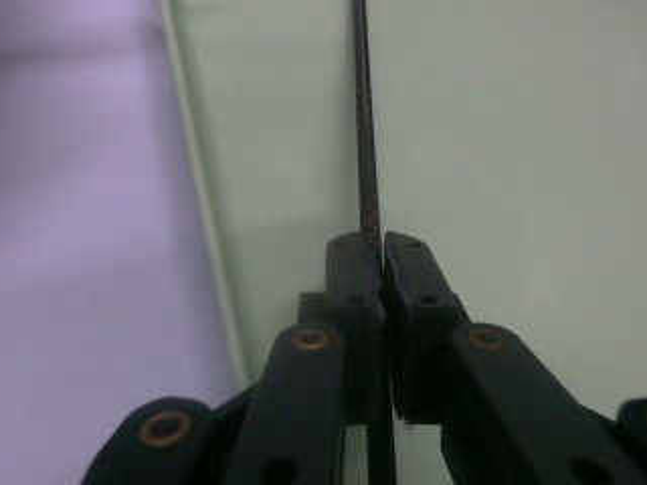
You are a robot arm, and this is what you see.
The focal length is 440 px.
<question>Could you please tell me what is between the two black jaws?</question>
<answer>A thin dark stick</answer>
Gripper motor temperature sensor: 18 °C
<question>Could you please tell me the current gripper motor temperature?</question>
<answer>The gripper motor temperature is 18 °C.</answer>
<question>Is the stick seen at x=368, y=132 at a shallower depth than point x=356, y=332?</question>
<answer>no</answer>
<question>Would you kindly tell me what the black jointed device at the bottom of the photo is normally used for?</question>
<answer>Gripping and holding objects</answer>
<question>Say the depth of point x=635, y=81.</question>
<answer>About 201 millimeters.</answer>
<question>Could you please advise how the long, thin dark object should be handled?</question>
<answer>Gently, without bending it</answer>
